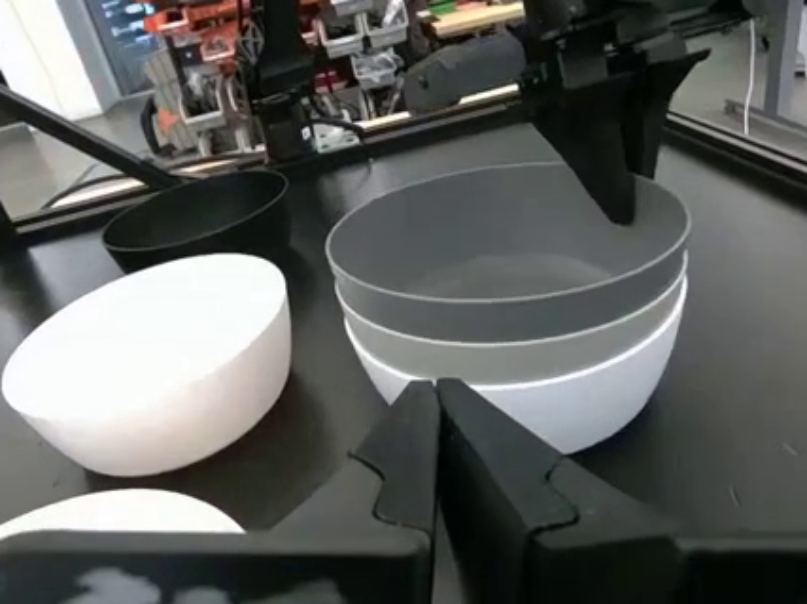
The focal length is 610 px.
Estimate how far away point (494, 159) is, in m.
0.610
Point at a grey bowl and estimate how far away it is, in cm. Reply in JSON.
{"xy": [486, 257], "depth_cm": 35.2}
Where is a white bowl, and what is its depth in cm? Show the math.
Position in the image: (174, 389)
Edge pixels: (22, 415), (289, 326)
Size in the image = sqrt((289 - 22)^2 + (415 - 326)^2) = 281 px
Actual size ≈ 13.4 cm
Depth = focal length * actual size / size in the image = 610 * 13.4 / 281 = 29.1 cm
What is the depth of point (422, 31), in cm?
266.1
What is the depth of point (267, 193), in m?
0.570
